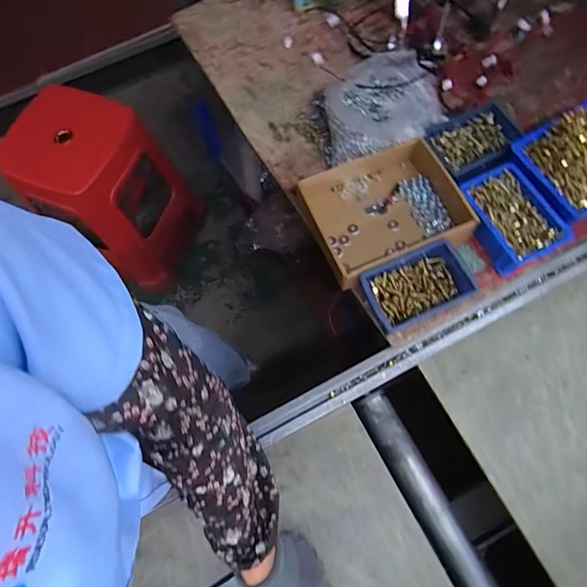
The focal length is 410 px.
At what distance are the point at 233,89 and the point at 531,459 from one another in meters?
0.774

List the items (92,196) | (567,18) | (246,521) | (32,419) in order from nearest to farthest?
1. (32,419)
2. (246,521)
3. (567,18)
4. (92,196)

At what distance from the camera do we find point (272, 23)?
797 mm

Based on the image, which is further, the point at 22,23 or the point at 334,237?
the point at 22,23

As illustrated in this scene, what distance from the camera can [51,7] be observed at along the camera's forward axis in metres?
1.479

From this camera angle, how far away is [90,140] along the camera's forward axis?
100.8 centimetres

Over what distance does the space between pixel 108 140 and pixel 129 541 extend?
3.058 ft

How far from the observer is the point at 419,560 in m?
0.524

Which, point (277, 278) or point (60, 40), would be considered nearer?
point (277, 278)

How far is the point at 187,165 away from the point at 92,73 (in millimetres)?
562

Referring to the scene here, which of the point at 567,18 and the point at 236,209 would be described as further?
the point at 236,209

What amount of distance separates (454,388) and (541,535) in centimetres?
20.0

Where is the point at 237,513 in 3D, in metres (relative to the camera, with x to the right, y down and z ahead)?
(-0.051, 0.200, 0.372)

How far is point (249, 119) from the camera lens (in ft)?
2.400

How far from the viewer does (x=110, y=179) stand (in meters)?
1.020

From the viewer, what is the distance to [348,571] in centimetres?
51.6

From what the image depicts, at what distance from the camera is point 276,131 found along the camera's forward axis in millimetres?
723

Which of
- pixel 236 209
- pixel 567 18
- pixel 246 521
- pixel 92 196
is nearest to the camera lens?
pixel 246 521

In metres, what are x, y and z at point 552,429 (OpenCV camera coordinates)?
(0.354, 0.186, 0.560)

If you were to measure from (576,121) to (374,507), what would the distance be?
629 mm

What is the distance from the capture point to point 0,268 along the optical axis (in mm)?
150

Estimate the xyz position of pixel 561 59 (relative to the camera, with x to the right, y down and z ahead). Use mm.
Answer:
(490, -429, 749)

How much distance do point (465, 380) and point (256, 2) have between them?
831mm
